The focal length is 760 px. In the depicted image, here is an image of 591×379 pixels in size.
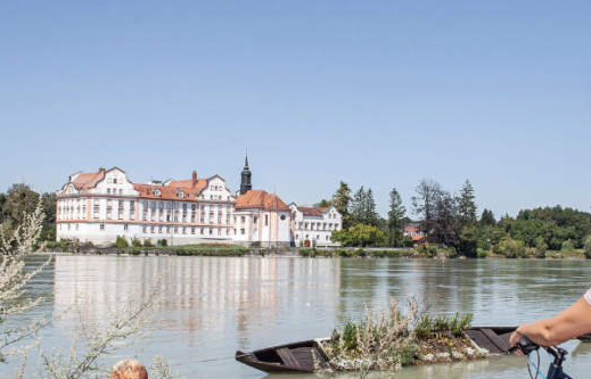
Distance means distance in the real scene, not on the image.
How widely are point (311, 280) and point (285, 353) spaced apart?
109 ft

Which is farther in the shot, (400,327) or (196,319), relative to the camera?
(196,319)

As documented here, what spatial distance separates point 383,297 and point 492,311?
5056 mm

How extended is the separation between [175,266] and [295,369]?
54509mm

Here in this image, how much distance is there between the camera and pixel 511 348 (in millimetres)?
3029

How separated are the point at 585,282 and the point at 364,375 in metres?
44.0

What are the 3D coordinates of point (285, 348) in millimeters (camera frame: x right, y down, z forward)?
(-174, 2952, 13996)

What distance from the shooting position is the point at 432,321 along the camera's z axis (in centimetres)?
1705

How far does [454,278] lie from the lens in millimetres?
51266

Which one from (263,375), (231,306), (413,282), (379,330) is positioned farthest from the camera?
(413,282)

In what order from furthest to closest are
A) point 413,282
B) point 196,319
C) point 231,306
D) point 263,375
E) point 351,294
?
point 413,282, point 351,294, point 231,306, point 196,319, point 263,375

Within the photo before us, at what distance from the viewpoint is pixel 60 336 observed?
18.0 meters

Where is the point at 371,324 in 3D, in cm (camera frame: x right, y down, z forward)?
(44, 79, 433)

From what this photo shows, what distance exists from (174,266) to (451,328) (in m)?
52.7

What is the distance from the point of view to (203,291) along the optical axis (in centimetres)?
3572

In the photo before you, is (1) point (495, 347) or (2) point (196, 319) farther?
(2) point (196, 319)

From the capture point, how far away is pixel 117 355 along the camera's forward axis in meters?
15.1

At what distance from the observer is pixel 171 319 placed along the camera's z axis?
2341 centimetres

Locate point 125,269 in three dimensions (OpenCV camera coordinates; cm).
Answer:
(-1267, 615, 5970)

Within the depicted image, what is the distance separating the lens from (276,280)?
46.7 metres

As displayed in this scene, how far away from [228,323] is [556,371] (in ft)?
66.4

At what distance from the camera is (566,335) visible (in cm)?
256
